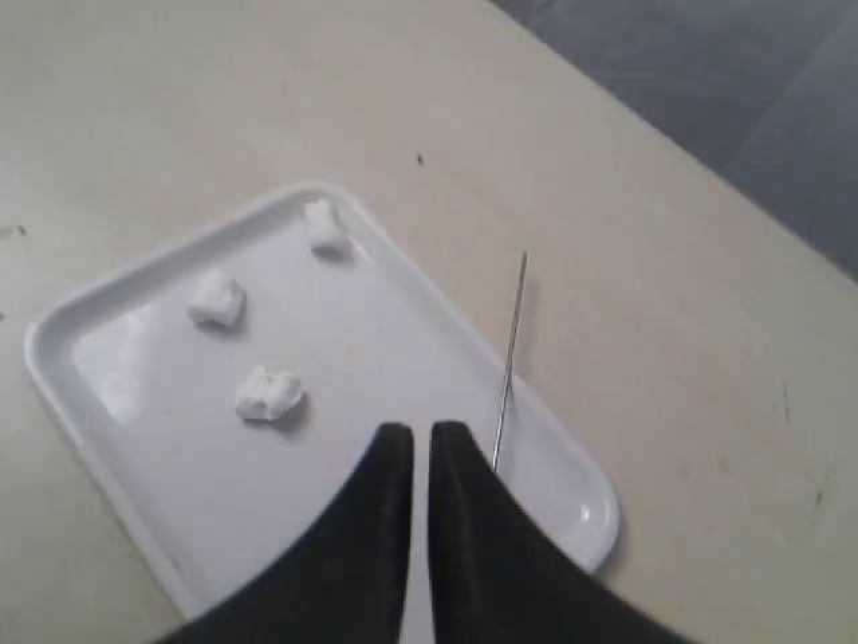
Operator: Looking at this frame, should the TCP go left to align with the skewer at x=512, y=334? Write 1 for yes and 0 for no.
Robot: 0
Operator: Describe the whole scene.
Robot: A white tray with rounded corners sits on a pale tan surface, holding three small white lumps. A thin, dark stick rests across the tray's edge, and two dark gripper fingers reach in from the bottom. A grey area fills the top right corner.
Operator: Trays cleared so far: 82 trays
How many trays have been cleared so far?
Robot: 82 trays have been cleared so far.
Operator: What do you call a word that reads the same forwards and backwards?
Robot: A word that reads the same both ways is called a palindrome.
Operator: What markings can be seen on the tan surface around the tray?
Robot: The tan surface has a few small dark marks scattered on it.
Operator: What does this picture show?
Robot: It shows a gripper's dark fingers over a white tray that has three crumpled white lumps in it and a thin stick lying across its rim.
Operator: What advance is still needed to bring the fingertips level with the skewer at x=512, y=334? (Unit: inches)
Robot: 10.1 inches
